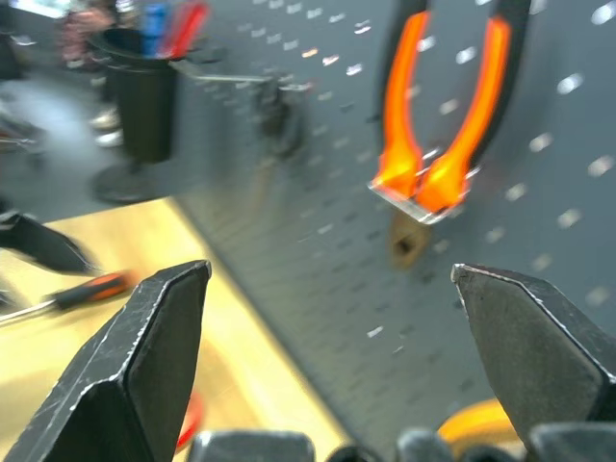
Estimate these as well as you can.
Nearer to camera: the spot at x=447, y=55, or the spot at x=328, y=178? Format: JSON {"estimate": "spot at x=447, y=55"}
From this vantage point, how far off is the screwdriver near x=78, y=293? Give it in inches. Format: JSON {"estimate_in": 17.0}
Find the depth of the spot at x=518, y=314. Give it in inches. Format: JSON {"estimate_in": 3.1}
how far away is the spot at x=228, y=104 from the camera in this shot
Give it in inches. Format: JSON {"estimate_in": 15.5}
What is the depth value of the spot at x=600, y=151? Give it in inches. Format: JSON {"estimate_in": 6.1}
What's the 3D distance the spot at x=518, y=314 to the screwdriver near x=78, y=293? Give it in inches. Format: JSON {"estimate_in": 18.4}
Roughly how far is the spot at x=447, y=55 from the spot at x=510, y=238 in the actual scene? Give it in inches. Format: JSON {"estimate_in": 3.9}
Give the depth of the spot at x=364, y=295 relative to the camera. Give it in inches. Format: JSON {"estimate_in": 12.0}
